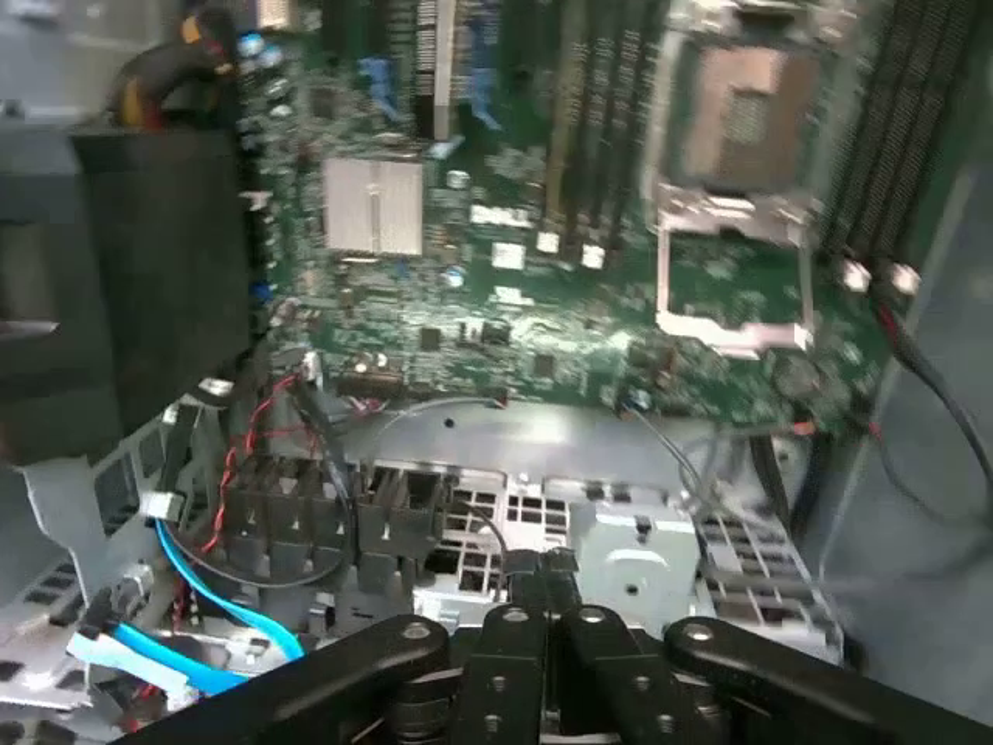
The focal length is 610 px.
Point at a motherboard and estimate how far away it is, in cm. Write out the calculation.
Location: (525, 200)
Edges: (256, 214), (823, 214)
Apparent size = 823 - 256 = 567 px
Physical size ≈ 25.8 cm
Depth = focal length · physical size / apparent size = 610 · 25.8 / 567 = 27.8 cm
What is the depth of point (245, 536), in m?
0.27
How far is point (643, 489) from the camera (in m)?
0.35
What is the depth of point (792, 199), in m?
0.26
